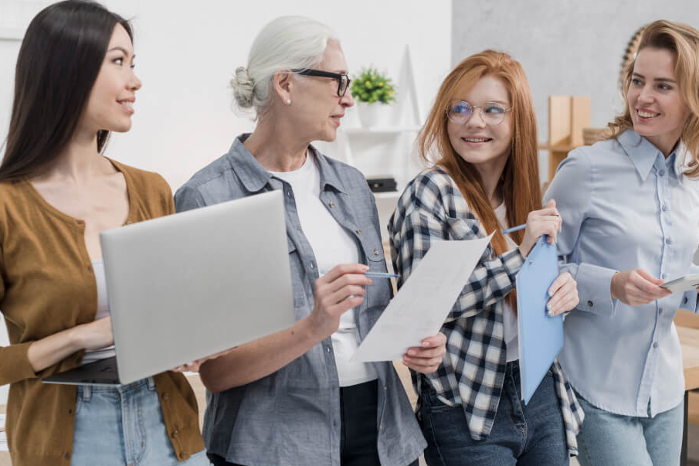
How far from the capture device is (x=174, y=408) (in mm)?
1304

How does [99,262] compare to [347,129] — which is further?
[347,129]

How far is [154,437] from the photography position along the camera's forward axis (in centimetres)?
127

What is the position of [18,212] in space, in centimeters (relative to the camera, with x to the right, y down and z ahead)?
(-51, -3, 121)

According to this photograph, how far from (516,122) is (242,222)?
67cm

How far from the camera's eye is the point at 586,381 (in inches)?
68.2

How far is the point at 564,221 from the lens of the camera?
178 centimetres

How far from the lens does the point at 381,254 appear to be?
5.03 feet

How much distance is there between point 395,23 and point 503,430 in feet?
10.1

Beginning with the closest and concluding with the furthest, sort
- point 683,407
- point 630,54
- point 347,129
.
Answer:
point 683,407 < point 347,129 < point 630,54

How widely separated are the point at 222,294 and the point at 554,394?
29.9 inches

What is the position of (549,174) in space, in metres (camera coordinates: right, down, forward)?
(1.17, -0.34, 4.51)

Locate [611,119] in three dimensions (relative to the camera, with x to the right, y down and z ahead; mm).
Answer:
(1851, -802, 5462)

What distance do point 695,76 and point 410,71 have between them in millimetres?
2520

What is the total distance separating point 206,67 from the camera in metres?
3.63

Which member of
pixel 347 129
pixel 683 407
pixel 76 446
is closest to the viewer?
pixel 76 446

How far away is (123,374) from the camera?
108cm

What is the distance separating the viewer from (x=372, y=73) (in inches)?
159

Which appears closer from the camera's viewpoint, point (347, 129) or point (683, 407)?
point (683, 407)

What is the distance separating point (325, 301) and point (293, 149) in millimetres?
362

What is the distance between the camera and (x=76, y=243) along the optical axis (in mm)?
1234

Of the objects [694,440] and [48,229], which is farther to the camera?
[694,440]

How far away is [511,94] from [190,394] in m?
0.86
